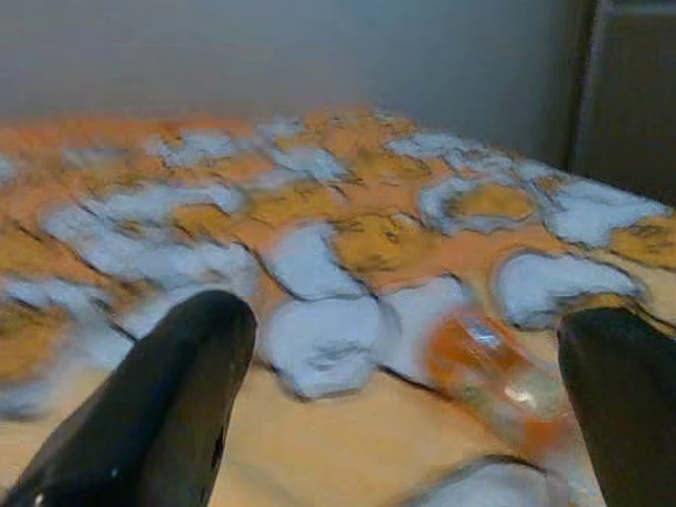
Distance (the bottle seen at 505,378, the surface at 409,154)	21 inches
closer to viewer the surface at 338,345 vs the surface at 436,432	The surface at 436,432
the surface at 602,282 camera range	16 inches
nearer of the bottle seen at 505,378 and the surface at 424,212	The bottle seen at 505,378
